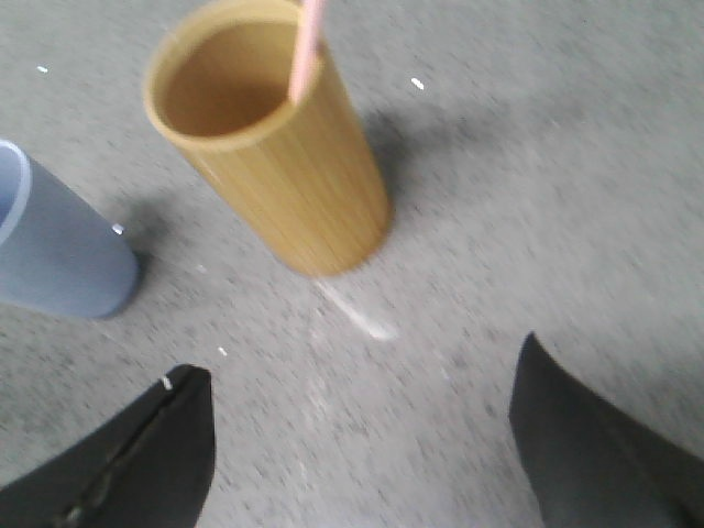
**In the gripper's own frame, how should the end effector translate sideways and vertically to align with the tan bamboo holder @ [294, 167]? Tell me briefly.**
Go 27 mm left and 23 mm up.

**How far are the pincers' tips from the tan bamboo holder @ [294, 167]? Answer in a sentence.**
The tan bamboo holder @ [294, 167] sits 134 mm from the gripper's fingertips.

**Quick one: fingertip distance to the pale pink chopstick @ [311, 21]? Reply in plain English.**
Straight-line range from the fingertips to the pale pink chopstick @ [311, 21]: 147 mm.

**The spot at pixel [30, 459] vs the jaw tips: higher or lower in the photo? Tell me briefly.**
The spot at pixel [30, 459] is lower in the photo.

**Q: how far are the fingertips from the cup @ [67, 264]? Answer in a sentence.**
From the fingertips, the distance to the cup @ [67, 264] comes to 242 mm.

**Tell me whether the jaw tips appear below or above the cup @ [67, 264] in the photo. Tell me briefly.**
The jaw tips appear below the cup @ [67, 264] in the photo.

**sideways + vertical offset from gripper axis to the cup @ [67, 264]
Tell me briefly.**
Move the gripper 158 mm left and 41 mm down.

